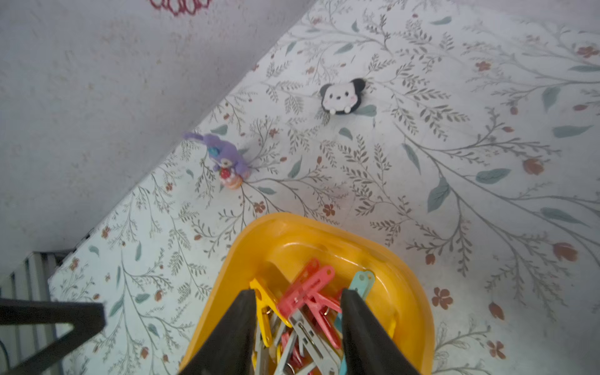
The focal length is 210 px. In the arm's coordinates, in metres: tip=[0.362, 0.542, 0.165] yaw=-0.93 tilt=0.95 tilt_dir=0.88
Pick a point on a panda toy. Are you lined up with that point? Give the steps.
Panda toy: pixel (342, 95)
Where the gripper would land, going straight down: (337, 298)
Gap right in the image ≈ 0.025 m
Gap up in the image ≈ 0.216 m
Image right, in the arm's axes = (cos(yaw), sin(yaw)) = (cos(-0.93), sin(-0.93)) = (0.598, -0.802)
Image up, in the arm's axes = (-sin(yaw), cos(yaw)) = (0.802, 0.598)
Move = gap right * image right + gap up * image up = 0.025 * (0.598, -0.802) + 0.216 * (0.802, 0.598) = (0.188, 0.109) m
New position = tip + move = (0.362, 0.542) + (0.188, 0.109) = (0.550, 0.651) m
Distance to move = sqrt(0.188^2 + 0.109^2) = 0.217 m
Lined up (within 0.02 m)? 0.217 >= 0.02, so no
